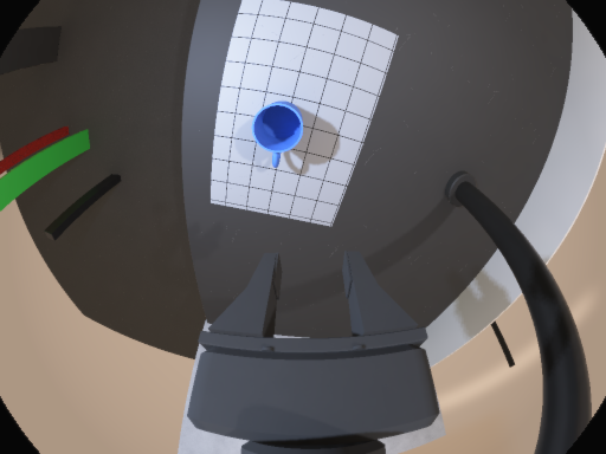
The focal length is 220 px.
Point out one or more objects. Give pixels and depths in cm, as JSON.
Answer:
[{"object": "mug", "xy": [277, 128], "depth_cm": 35.7}]

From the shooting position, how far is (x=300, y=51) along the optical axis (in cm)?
27.8

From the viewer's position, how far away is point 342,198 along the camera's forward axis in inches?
17.62

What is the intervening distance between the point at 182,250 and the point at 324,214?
1.61 metres

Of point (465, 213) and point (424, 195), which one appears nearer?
point (424, 195)

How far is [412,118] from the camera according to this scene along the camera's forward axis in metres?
0.34

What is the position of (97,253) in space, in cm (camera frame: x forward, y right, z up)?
(170.7, -241.1, -31.3)

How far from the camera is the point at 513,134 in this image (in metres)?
0.33

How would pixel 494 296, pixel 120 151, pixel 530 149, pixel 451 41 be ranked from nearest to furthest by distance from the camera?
pixel 451 41, pixel 530 149, pixel 494 296, pixel 120 151

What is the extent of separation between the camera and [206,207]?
45.6 cm

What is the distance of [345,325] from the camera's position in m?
0.77

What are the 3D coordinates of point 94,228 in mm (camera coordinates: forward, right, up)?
(1498, -2174, -18)

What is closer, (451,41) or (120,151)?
(451,41)

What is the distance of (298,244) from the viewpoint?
52.1 centimetres

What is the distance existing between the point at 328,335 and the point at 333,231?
546mm

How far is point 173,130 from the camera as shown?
3.533 ft

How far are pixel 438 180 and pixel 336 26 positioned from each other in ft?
1.25

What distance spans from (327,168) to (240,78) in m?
0.24
